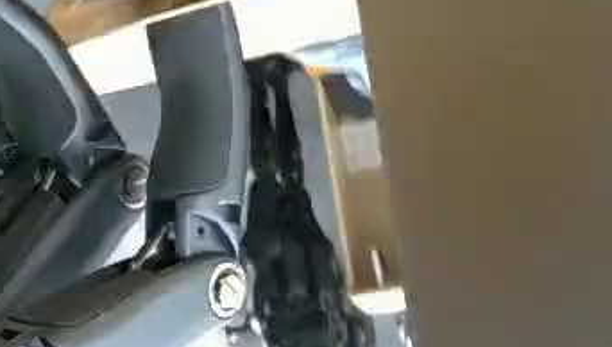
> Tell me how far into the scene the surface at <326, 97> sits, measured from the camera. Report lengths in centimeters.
294.7 cm
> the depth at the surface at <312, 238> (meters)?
2.302 m
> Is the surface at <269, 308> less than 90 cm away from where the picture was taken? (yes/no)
no
